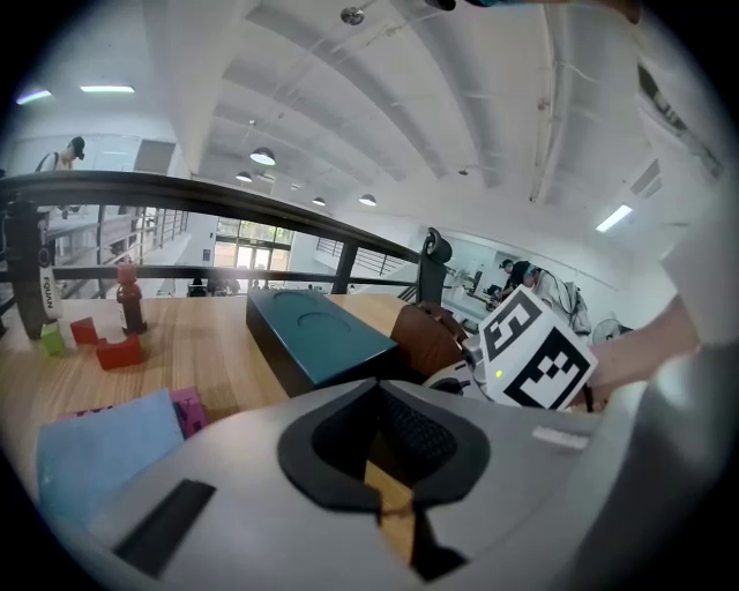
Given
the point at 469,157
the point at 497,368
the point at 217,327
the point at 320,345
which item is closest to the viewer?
the point at 497,368

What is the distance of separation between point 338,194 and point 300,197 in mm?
1586

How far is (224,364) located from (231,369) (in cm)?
1.6

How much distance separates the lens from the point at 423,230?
500.4 centimetres

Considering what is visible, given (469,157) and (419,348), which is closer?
(419,348)

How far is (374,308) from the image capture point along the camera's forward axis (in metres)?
0.61

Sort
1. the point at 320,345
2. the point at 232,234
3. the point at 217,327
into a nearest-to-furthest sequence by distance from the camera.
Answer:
1. the point at 320,345
2. the point at 217,327
3. the point at 232,234

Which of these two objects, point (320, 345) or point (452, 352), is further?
point (452, 352)

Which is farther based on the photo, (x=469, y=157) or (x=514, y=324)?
(x=469, y=157)

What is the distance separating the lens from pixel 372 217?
19.920ft

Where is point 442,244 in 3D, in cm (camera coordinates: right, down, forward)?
(39.6, -27.9, 91.5)

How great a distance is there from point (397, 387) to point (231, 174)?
7.24 meters

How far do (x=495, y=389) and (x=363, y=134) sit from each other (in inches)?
207.92

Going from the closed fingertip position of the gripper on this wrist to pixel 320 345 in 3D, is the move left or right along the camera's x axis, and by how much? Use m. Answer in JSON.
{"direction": "left", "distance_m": 0.071}

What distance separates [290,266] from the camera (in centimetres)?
691.4

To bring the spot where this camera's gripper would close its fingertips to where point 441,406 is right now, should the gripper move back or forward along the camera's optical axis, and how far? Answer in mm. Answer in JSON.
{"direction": "back", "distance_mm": 42}

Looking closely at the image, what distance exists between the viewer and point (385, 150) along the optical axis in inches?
156.12

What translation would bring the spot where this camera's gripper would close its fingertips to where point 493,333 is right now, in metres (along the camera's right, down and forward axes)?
(0.097, -0.020, 0.021)

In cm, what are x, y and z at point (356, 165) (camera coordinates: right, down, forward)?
(-50.9, -420.6, 494.5)

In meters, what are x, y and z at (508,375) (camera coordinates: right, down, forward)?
(0.083, 0.050, 0.085)

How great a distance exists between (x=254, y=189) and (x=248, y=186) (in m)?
0.24

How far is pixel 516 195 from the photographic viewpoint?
10.902 ft

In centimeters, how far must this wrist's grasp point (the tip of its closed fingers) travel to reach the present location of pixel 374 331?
17.5

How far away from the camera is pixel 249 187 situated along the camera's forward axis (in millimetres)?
4767

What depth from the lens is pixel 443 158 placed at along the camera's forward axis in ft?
11.52

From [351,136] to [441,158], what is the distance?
2317 mm

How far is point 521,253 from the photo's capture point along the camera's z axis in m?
3.73
